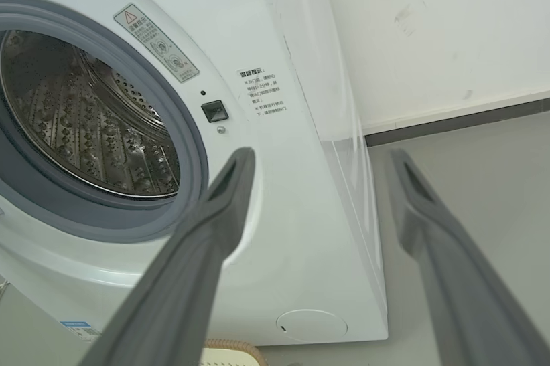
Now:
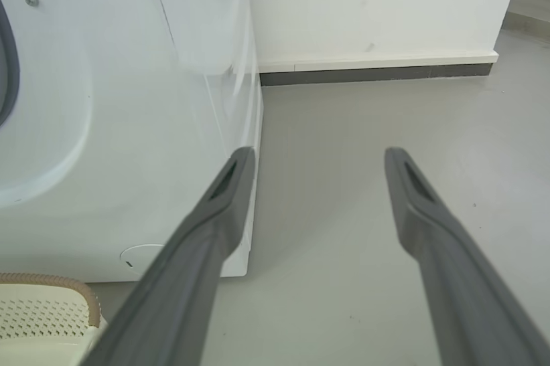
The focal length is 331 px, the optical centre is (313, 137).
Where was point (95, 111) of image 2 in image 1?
[264, 202]
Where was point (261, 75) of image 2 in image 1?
[366, 137]
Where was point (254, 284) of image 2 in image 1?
[396, 348]
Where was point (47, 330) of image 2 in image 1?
out of view
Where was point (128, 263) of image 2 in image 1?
[283, 328]
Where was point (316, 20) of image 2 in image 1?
[411, 79]
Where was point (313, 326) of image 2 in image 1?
out of view
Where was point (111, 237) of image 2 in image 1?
[270, 303]
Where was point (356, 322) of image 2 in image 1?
out of view
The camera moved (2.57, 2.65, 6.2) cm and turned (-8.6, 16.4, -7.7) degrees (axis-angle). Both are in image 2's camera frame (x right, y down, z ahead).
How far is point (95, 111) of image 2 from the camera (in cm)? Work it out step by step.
Same point in image 1: (264, 202)
Lens distortion: small
With the camera's turn undone = (264, 202) rotated by (8.6, -16.4, 7.7) degrees = (156, 141)
Disparity in x = 156 − 95 = 61 px
Pixels from centre = 156 − 313 = -157 px
Depth = (focal length × move right − pixels from centre × move ahead) / disparity = (331 × 2.57 − (-157) × 6.2) / 61 = (850.67 − (-973.4)) / 61 = 1824.07 / 61 = 29.9 cm
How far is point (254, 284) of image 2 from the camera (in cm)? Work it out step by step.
Same point in image 1: (396, 348)
Lens distortion: small
With the camera's turn undone = (396, 348) rotated by (8.6, -16.4, 7.7) degrees = (274, 283)
Disparity in x = 274 − 254 = 20 px
Pixels from centre = 274 − 313 = -39 px
Depth = (focal length × move right − pixels from centre × move ahead) / disparity = (331 × 2.57 − (-39) × 6.2) / 20 = (850.67 − (-241.8)) / 20 = 1092.47 / 20 = 54.6 cm
